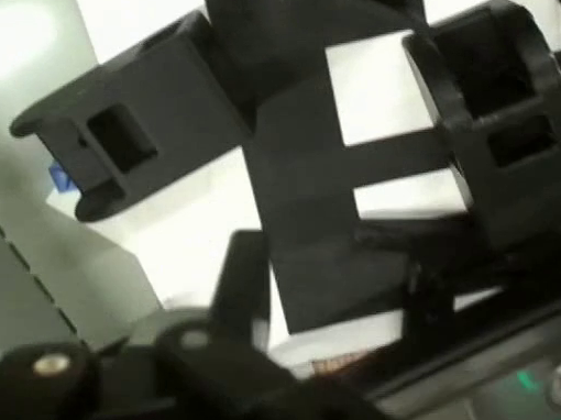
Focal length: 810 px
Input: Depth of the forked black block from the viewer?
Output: 0.277 metres
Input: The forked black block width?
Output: 0.066 metres
